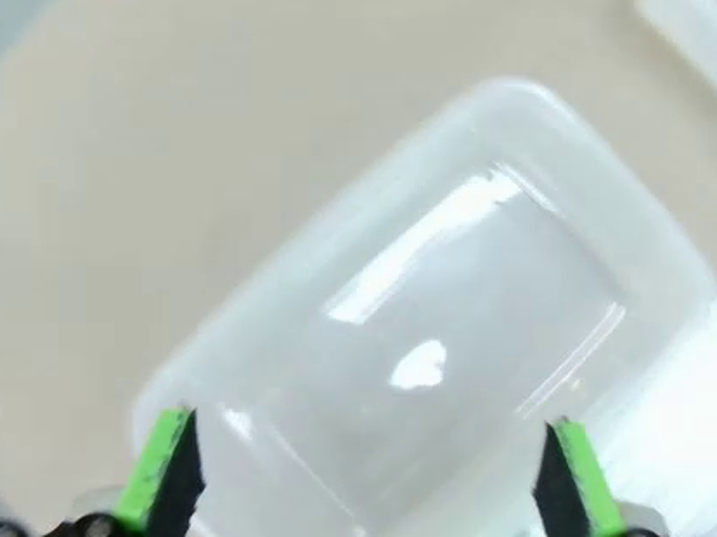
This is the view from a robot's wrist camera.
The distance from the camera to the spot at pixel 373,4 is 18.3 inches.
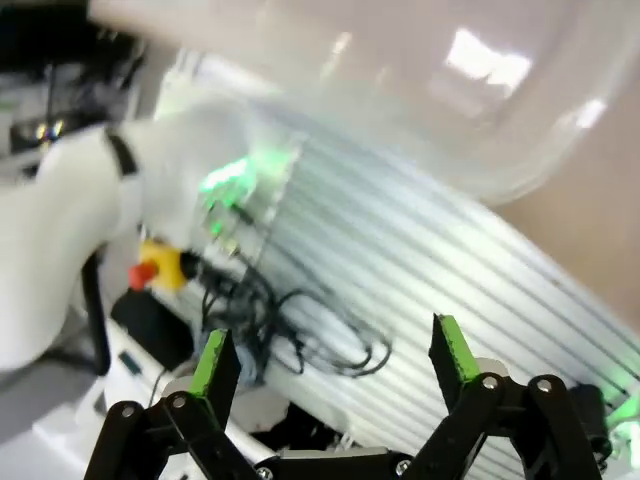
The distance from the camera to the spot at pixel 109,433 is 3.1 inches.
